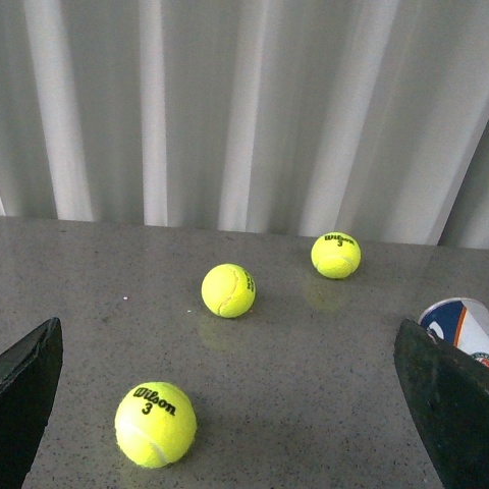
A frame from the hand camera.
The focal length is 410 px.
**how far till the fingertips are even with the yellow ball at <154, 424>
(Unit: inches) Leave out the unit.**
5.2

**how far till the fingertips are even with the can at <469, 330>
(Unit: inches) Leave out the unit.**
7.6

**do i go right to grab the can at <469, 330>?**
Yes

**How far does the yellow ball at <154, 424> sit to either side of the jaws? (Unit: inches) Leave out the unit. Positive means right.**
-1.4

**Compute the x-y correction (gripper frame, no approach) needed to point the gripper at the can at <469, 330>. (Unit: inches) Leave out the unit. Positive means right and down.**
(9.4, 6.6)

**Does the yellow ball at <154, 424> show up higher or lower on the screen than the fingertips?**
Lower

